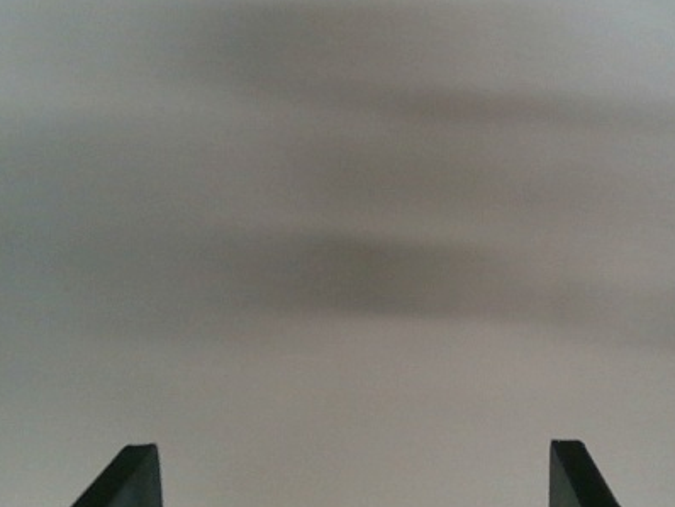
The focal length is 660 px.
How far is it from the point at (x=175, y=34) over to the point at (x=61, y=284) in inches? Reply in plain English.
I get 4.8 inches.
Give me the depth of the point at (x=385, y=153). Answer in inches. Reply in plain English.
That's 9.5 inches.
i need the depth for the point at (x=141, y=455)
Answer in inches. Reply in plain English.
5.9 inches.
